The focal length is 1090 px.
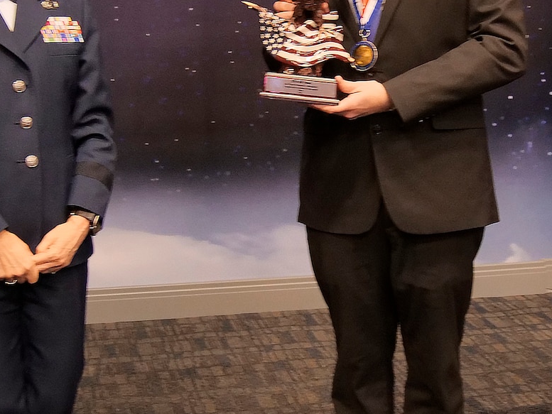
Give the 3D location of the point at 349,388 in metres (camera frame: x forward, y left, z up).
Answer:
(2.63, -0.18, -0.43)

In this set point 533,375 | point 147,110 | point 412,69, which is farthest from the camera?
point 147,110

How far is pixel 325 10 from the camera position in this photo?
2387 mm

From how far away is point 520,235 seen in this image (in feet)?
15.6

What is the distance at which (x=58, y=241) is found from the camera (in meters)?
2.29

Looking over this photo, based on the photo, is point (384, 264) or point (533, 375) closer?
point (384, 264)

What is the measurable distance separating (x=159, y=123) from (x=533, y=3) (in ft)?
5.46

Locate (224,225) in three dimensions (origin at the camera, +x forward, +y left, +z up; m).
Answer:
(4.54, 0.21, -0.07)

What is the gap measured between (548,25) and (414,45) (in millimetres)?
2395

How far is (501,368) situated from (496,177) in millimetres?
1149

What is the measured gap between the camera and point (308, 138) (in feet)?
8.51

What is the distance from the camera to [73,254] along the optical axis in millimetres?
2357

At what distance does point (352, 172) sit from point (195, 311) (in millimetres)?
2209

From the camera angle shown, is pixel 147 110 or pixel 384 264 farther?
pixel 147 110

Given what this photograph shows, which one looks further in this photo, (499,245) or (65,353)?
(499,245)

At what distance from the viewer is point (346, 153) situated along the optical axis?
98.0 inches

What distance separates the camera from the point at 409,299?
2.52m

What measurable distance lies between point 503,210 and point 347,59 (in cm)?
252

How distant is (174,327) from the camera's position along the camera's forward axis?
14.6 feet

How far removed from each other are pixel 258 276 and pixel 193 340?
0.48m

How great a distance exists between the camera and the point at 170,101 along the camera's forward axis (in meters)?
4.42

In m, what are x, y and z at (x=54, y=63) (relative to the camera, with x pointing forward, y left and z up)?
(2.30, 0.46, 0.30)

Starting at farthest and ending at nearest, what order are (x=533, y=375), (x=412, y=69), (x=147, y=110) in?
1. (x=147, y=110)
2. (x=533, y=375)
3. (x=412, y=69)
